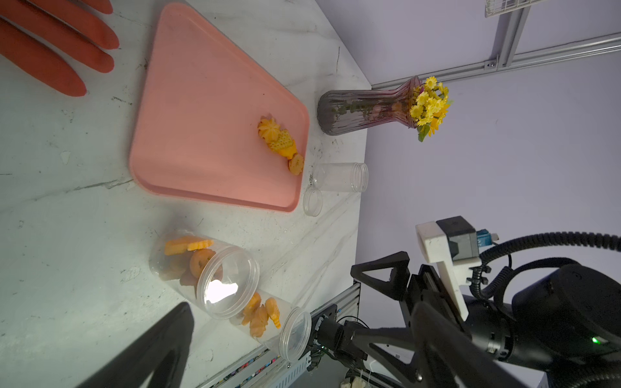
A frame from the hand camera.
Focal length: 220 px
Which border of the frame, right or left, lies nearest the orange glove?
left
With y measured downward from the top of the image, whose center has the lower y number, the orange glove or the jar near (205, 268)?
the orange glove
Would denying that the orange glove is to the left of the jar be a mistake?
yes
